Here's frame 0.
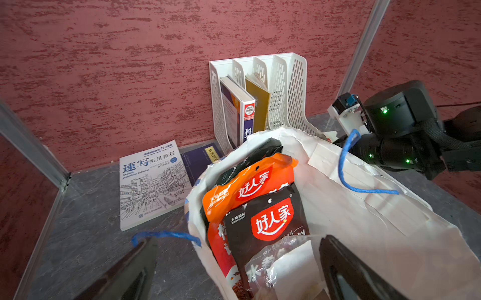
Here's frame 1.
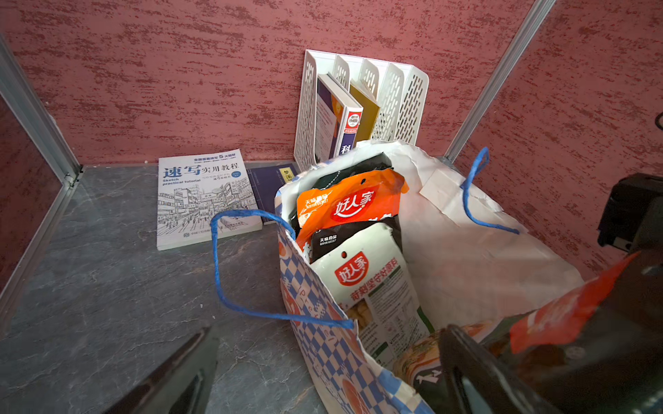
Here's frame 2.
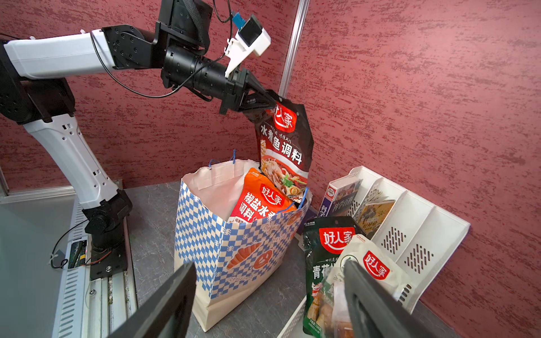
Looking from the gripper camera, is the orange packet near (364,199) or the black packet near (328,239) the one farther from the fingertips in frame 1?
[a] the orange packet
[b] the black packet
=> a
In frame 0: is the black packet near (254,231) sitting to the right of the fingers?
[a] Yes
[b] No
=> a
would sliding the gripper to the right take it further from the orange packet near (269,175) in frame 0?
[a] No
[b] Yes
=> a
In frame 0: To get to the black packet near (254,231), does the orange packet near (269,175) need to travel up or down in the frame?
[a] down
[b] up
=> a
